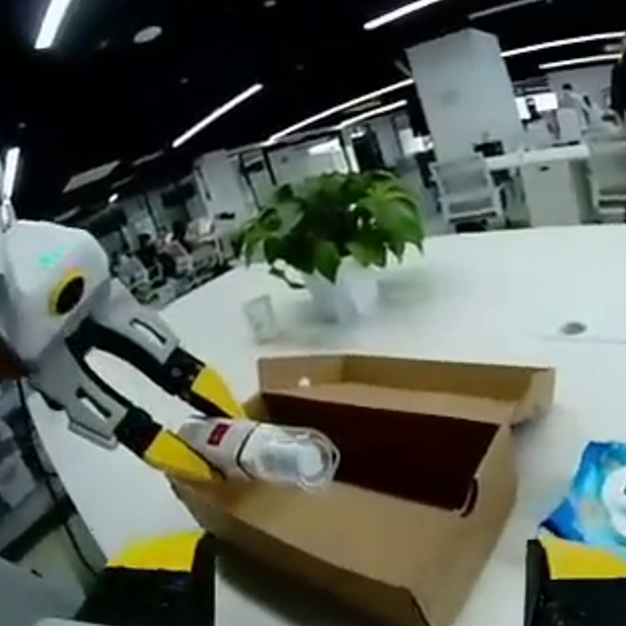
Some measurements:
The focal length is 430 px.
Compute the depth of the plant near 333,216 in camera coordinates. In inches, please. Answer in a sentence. The estimated depth of the plant near 333,216 from the camera is 29.6in.
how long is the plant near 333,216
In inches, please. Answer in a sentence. A ruler laid along the plant near 333,216 would read about 13.9in.
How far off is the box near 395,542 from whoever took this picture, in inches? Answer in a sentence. Judging by eye, the box near 395,542 is 13.3in from the camera.
